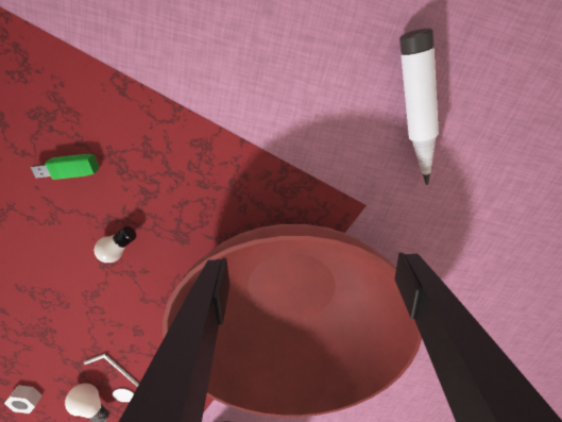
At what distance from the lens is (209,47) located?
0.221 meters

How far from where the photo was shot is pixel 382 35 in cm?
21.6

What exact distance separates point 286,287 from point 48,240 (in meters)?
0.193

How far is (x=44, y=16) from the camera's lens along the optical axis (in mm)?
214

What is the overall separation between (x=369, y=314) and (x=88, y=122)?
0.831 ft

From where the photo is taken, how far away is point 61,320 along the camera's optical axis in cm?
33.4

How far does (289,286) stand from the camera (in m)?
0.306

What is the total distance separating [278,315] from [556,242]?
235 mm

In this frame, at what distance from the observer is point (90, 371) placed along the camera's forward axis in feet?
1.211

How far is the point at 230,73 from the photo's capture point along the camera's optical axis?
22.8 cm

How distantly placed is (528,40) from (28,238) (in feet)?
1.224

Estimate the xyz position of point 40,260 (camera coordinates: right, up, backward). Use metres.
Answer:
(-0.196, -0.041, -0.300)

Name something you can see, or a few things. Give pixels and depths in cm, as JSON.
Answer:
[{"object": "bowl", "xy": [304, 322], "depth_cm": 32.6}, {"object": "marker", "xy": [421, 94], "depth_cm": 21.5}, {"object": "coin", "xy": [123, 394], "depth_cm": 38.5}, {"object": "bulb", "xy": [114, 245], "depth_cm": 27.2}, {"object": "plug", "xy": [67, 167], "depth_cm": 24.7}, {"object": "hex key", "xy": [115, 365], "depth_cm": 36.0}]

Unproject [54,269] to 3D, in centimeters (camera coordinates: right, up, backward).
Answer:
(-18.7, -4.9, -30.4)

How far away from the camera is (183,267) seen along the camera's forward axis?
0.302 m
